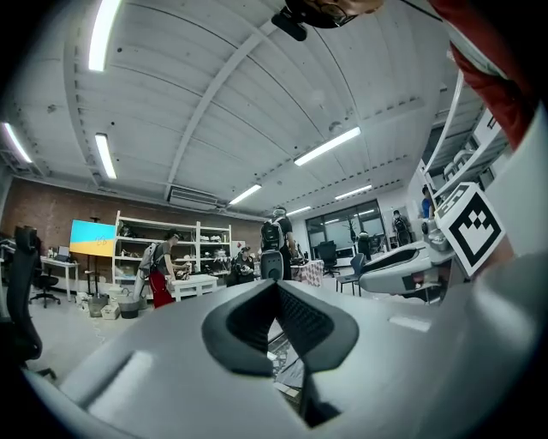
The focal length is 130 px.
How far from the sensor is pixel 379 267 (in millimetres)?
162

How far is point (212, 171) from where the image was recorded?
9.080 feet

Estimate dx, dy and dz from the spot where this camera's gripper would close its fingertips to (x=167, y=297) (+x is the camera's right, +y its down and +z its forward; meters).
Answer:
(-1.467, 1.070, 1.207)

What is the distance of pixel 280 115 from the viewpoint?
1636 millimetres

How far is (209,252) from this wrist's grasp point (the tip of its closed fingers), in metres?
3.965

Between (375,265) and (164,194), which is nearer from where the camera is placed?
(375,265)

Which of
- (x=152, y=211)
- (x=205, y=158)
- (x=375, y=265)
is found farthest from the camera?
(x=152, y=211)

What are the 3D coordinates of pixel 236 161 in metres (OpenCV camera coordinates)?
(-0.757, -1.152, 2.552)

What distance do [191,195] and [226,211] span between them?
4.763 ft

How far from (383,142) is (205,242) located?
16.557ft

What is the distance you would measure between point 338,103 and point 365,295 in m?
3.266

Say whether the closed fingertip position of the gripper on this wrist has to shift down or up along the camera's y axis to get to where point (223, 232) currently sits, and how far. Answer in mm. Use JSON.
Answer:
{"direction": "down", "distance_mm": 493}

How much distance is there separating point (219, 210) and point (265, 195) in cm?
167.2

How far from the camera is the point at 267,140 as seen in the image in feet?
6.887

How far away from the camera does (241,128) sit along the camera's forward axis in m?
1.794

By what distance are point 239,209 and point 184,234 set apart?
7.581ft

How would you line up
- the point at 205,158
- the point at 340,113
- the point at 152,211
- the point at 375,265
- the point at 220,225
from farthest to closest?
the point at 220,225
the point at 152,211
the point at 205,158
the point at 340,113
the point at 375,265

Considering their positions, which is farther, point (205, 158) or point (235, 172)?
point (235, 172)

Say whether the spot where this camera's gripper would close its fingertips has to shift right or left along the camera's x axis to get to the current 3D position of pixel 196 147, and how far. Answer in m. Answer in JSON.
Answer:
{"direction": "left", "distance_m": 1.386}

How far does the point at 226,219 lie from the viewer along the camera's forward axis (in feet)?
15.288

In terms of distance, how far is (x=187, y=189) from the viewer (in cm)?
307.0

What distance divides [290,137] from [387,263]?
2.426 m

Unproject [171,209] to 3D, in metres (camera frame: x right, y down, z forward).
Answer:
(-3.037, -0.197, 3.306)

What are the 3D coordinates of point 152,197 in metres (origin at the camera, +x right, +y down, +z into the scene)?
(-3.603, -0.559, 3.037)

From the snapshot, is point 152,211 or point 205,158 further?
point 152,211

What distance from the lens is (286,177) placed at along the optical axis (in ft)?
11.045

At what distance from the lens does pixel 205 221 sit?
404.2cm
